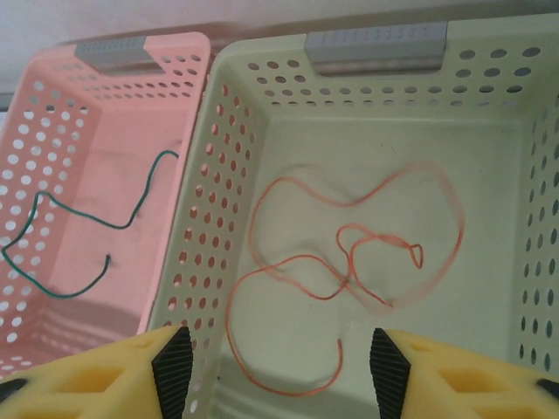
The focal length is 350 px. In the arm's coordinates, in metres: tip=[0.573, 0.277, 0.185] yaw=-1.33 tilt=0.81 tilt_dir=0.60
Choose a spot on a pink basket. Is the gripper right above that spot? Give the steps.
Pink basket: at (86, 133)
Going straight down, the gripper lands at: (361, 327)
Gap right in the picture ≈ -0.273 m
Gap up in the picture ≈ 0.192 m
Picture right, in the arm's axes = (cos(yaw), sin(yaw)) = (cos(-1.33), sin(-1.33)) = (0.238, -0.971)
Picture up, in the arm's axes = (-sin(yaw), cos(yaw)) = (0.971, 0.238)
Move = gap right × picture right + gap up × picture up = -0.273 × (0.238, -0.971) + 0.192 × (0.971, 0.238) = (0.121, 0.311) m
New position = tip + move = (0.573, 0.277) + (0.121, 0.311) = (0.694, 0.588) m
Length of the move = √(0.121² + 0.311²) = 0.334 m
Lined up (within 0.02 m)? 0.334 ≥ 0.02, so no
